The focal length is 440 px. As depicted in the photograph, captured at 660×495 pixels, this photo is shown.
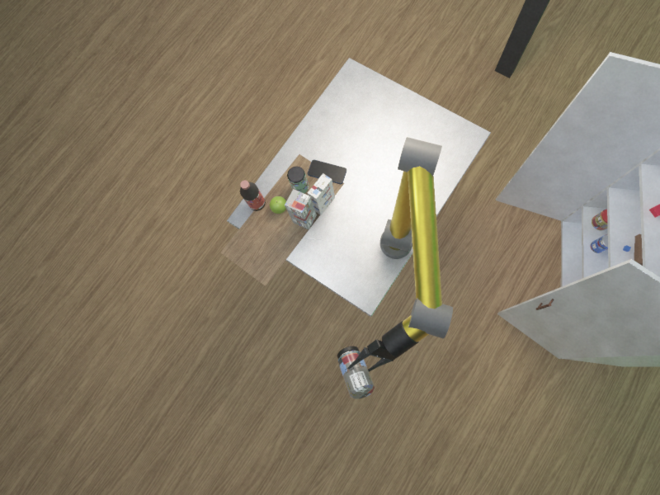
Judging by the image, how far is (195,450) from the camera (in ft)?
7.799

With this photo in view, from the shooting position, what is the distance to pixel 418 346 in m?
2.427

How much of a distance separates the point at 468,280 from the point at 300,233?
1.229 m

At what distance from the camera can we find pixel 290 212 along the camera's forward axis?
5.132 feet

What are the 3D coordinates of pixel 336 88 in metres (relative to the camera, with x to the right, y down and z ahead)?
(0.026, -0.658, 1.837)

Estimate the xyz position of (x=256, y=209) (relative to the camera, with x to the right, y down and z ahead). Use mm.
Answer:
(-283, -147, 1702)

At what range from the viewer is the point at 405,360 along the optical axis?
7.918 ft

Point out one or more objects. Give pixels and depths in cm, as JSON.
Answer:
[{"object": "can", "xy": [298, 179], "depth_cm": 161.1}, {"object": "box", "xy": [322, 194], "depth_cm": 155.2}, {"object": "phone", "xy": [327, 169], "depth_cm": 173.6}]

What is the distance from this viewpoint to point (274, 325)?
251.7cm

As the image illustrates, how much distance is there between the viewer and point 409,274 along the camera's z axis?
2533 mm

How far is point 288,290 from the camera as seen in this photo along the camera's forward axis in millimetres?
2562

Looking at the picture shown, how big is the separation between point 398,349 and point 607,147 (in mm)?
1292

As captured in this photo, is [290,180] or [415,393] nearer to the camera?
[290,180]

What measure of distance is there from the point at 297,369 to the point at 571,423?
4.742 ft

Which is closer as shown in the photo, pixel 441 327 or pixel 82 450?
pixel 441 327

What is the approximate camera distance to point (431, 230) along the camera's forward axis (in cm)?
118.5

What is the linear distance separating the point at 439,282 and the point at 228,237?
5.718ft

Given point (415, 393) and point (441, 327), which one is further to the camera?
point (415, 393)
